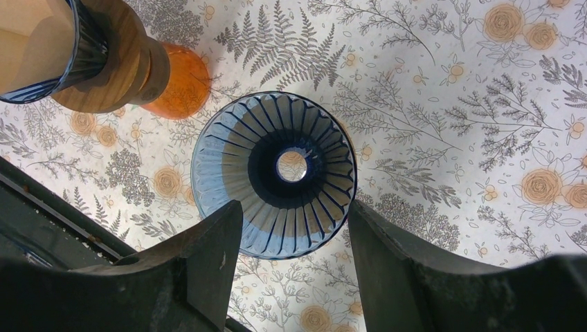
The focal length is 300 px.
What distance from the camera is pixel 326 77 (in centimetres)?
35.1

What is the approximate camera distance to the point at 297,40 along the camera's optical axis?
1.157ft

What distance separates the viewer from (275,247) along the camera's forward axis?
17.7 centimetres

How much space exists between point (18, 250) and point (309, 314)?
0.431 m

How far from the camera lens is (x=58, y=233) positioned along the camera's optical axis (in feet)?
1.397

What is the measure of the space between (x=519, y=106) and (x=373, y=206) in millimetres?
192

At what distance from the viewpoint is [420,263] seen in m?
0.070

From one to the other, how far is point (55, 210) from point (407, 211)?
485mm

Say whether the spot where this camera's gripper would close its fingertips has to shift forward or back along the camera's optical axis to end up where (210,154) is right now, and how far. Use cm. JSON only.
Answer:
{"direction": "forward", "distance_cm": 3.3}

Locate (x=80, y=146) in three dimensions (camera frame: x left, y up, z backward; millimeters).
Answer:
(298, 31, -409)

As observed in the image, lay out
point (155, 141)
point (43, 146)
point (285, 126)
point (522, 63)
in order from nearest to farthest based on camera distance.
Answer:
1. point (285, 126)
2. point (522, 63)
3. point (155, 141)
4. point (43, 146)

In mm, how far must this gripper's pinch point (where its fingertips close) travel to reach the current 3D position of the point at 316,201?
62

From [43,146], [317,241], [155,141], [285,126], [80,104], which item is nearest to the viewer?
[317,241]

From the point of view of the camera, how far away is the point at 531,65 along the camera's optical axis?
31.8cm

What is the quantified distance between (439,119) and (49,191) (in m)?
0.531

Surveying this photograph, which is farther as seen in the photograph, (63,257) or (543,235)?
(63,257)

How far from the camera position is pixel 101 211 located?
413mm

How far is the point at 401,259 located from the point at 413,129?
0.296 metres

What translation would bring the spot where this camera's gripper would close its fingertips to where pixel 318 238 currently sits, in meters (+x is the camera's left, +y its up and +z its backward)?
(-0.014, -0.021, -0.021)

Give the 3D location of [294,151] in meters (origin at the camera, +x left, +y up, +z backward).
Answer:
(0.001, 0.014, -0.233)

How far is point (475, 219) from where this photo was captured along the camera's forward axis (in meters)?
0.340

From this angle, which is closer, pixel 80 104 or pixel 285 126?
pixel 285 126

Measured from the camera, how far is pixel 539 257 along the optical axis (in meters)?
0.333

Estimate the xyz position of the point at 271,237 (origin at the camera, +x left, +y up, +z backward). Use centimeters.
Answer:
(1.6, -4.3, -18.8)

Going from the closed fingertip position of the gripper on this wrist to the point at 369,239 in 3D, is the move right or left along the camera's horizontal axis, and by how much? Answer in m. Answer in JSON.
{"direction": "right", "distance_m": 0.027}

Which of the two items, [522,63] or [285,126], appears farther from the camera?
[522,63]

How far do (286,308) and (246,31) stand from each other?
35.0 cm
